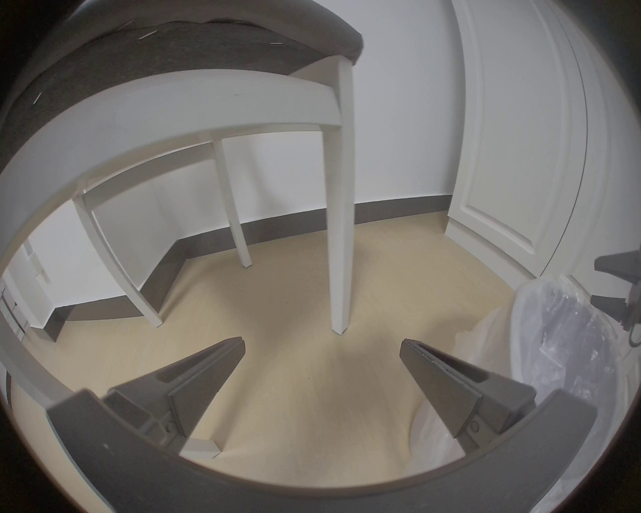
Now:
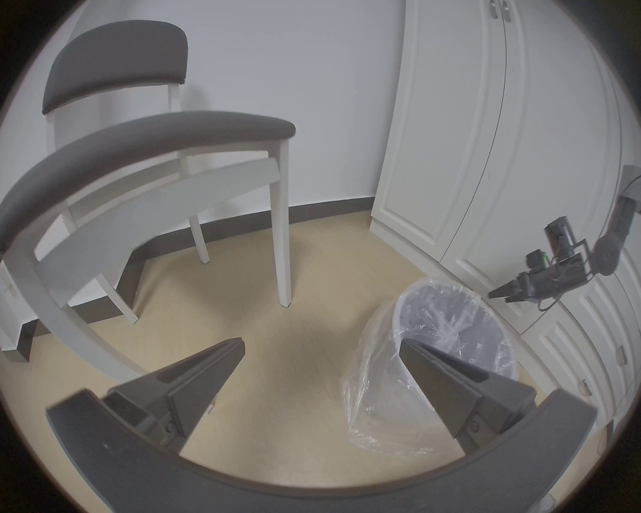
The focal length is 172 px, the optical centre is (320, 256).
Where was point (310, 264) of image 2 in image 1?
[375, 276]
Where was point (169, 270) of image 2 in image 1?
[206, 271]
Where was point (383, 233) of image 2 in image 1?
[463, 238]
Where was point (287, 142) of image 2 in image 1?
[347, 66]
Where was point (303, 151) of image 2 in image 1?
[363, 137]
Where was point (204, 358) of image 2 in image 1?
on the gripper
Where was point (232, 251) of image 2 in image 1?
[279, 254]
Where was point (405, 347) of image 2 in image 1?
on the gripper
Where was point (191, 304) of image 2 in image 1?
[221, 314]
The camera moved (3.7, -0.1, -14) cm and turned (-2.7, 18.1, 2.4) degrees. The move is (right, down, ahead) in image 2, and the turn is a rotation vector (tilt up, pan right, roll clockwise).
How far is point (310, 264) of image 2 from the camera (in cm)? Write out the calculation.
Same point in image 1: (375, 276)
Lens distortion: small
Without the rotation = (375, 276) rotated by (2.7, -18.1, -2.4) degrees = (319, 266)
Parallax in x = 319 - 310 = 9 px, too small to triangulate
Estimated depth ~ 63.7 cm
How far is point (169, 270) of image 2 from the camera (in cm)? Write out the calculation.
Same point in image 1: (206, 271)
Lens distortion: too large to triangulate
Estimated depth ~ 52.5 cm
